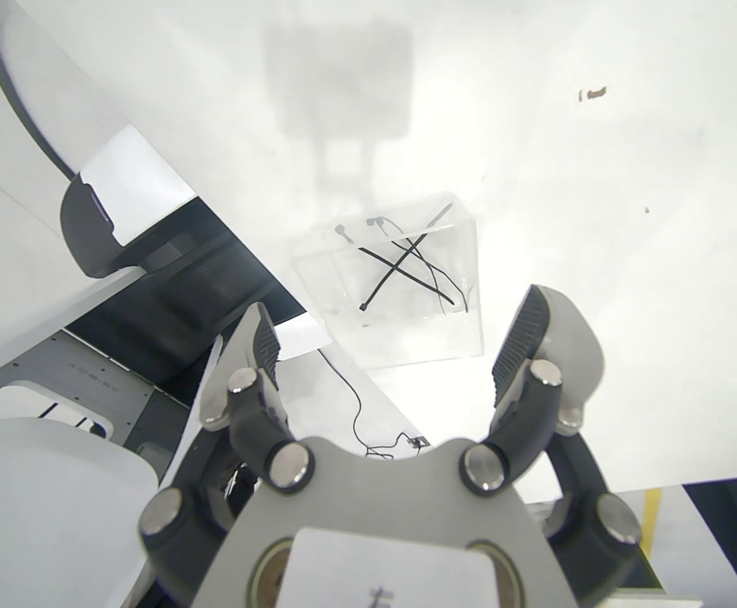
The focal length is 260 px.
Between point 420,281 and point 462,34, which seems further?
point 420,281

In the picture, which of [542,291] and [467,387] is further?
[467,387]

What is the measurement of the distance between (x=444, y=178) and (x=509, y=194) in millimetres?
40

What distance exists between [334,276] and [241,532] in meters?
0.145

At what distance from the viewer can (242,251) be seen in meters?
0.564

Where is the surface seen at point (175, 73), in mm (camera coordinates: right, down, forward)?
(-103, -101, 123)

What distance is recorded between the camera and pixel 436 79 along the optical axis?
0.397ft

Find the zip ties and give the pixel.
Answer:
[397, 269]

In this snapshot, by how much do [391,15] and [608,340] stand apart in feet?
0.848

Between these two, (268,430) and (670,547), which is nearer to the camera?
(268,430)

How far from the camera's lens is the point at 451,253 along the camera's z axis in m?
0.171

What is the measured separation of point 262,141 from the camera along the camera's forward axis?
13.8 cm

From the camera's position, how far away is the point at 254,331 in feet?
0.329

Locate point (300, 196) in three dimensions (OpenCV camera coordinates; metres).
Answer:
(-0.054, -0.053, 0.153)

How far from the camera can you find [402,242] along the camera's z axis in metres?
0.167

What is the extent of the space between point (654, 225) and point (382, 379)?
0.230 m

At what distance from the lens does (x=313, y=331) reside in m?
0.668

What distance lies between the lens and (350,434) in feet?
5.199

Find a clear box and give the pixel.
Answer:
(421,340)
